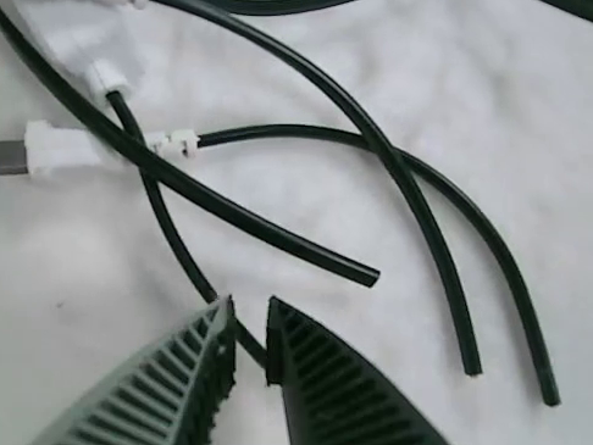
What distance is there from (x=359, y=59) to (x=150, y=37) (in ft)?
0.166

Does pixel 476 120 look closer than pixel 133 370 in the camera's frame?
No

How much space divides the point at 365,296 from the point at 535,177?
0.049m

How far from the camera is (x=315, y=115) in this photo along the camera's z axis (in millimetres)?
133

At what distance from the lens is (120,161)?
0.117m

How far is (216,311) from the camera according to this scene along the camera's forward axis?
0.393ft

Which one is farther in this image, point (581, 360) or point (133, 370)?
point (581, 360)

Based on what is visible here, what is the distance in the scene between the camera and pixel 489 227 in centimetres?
13.2

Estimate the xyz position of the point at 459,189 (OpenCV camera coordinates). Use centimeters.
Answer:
(3.8, -0.8, 13.3)

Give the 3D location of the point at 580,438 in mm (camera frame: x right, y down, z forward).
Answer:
(65, 50, 135)

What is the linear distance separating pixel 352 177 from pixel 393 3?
0.144 feet

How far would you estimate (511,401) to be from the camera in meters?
0.134

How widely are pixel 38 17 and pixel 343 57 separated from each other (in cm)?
6.8

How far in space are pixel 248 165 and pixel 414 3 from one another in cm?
5.6

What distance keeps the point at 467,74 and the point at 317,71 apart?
0.039m

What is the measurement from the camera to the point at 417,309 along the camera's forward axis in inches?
5.24

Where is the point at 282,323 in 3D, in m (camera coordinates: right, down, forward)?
(-0.003, 0.021, 0.117)

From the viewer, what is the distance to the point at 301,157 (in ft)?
0.433

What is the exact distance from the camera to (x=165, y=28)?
13.1 centimetres

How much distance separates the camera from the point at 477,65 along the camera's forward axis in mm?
136
